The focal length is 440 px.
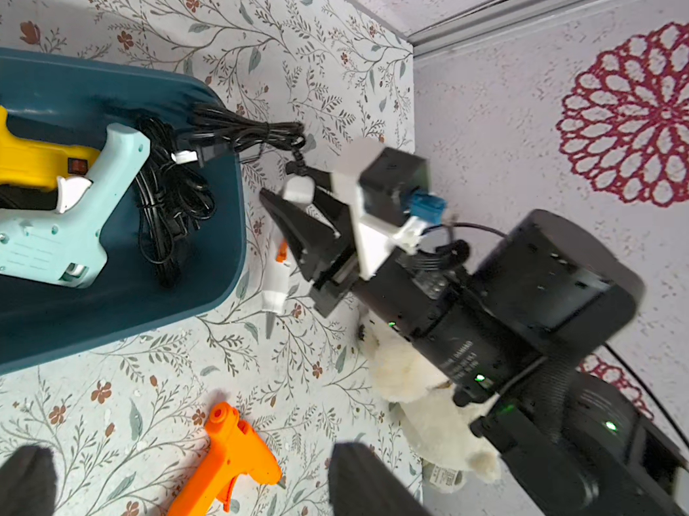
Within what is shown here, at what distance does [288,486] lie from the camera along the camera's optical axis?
487mm

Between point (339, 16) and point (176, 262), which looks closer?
point (176, 262)

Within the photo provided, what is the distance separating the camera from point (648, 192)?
2.274 feet

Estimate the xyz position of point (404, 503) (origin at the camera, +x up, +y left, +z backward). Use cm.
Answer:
(-3.7, -0.8, -8.1)

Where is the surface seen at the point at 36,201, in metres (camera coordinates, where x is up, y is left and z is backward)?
(0.031, 0.183, -0.224)

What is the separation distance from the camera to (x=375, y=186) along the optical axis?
251 millimetres

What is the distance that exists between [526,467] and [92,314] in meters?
0.288

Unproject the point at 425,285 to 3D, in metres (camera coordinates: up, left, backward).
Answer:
(-0.016, -0.049, -0.333)

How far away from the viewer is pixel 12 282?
243 mm

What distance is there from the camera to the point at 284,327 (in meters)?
0.479

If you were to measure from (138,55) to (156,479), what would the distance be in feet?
1.079

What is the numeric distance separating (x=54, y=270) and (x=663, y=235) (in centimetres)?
70.8

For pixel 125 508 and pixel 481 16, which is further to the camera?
pixel 481 16

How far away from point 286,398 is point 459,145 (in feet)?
1.677

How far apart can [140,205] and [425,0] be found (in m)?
0.558

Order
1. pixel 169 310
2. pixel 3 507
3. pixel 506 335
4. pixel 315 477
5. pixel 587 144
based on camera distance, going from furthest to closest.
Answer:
pixel 587 144
pixel 315 477
pixel 506 335
pixel 169 310
pixel 3 507

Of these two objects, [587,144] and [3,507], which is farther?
[587,144]

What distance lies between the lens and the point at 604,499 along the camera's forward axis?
316 millimetres

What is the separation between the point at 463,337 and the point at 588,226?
0.465 m

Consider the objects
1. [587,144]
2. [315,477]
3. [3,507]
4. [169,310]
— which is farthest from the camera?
[587,144]

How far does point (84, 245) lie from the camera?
0.783 feet

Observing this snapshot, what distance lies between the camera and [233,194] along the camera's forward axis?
0.335m

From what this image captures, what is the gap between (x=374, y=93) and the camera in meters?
0.624
